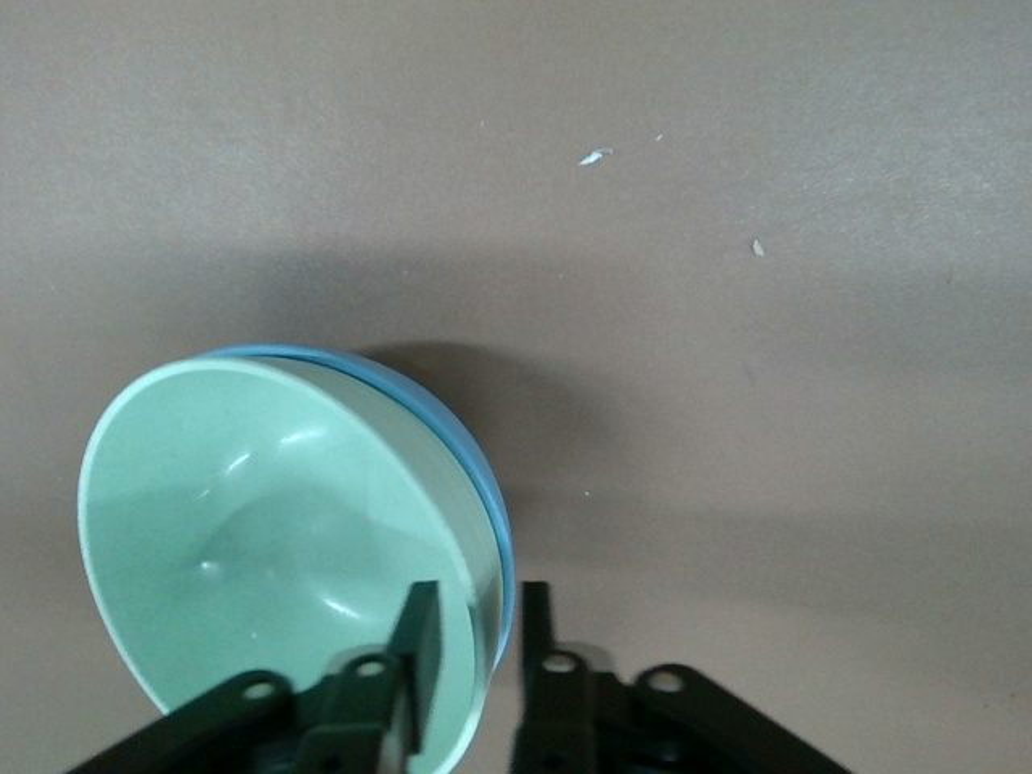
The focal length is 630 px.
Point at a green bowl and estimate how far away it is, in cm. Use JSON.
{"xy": [266, 503], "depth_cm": 21.9}
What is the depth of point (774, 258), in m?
0.19
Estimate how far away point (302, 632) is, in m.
0.22
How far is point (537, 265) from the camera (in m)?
0.20
